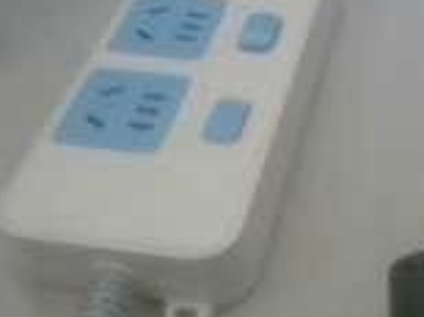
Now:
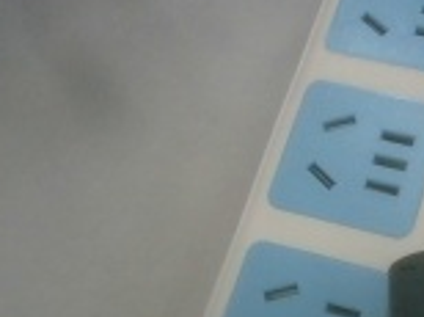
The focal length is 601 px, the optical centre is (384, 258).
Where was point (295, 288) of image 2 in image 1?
[123, 88]
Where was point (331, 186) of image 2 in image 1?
[150, 39]
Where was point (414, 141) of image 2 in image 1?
[207, 16]
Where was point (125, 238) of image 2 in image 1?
[1, 122]
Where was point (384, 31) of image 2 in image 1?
out of view
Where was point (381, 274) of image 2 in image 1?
[182, 77]
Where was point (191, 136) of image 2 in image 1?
[58, 63]
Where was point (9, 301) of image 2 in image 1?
out of view
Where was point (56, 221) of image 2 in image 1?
out of view
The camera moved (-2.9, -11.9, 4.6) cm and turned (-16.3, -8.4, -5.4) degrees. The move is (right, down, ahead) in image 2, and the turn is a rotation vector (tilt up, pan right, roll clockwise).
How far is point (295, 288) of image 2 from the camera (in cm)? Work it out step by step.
Match in image 1: (123, 88)
Lens distortion: small
Without the rotation = (123, 88) rotated by (16.3, 8.4, 5.4) degrees = (221, -126)
Disparity in y = -126 - 288 = -414 px
Pixels from centre = -126 - 258 = -384 px
Depth = (focal length × move down - pixels from centre × move ahead) / disparity = (601 × (-11.9) - (-384) × 4.6) / (-414) = (-7151.9 - (-1766.4)) / (-414) = -5385.5 / (-414) = 13.0 cm
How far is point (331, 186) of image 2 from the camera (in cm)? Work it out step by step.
Match in image 1: (150, 39)
Lens distortion: small
Without the rotation = (150, 39) rotated by (16.3, 8.4, 5.4) degrees = (250, -188)
Disparity in y = -188 - 186 = -374 px
Pixels from centre = -188 - 258 = -446 px
Depth = (focal length × move down - pixels from centre × move ahead) / disparity = (601 × (-11.9) - (-446) × 4.6) / (-374) = (-7151.9 - (-2051.6)) / (-374) = -5100.3 / (-374) = 13.6 cm
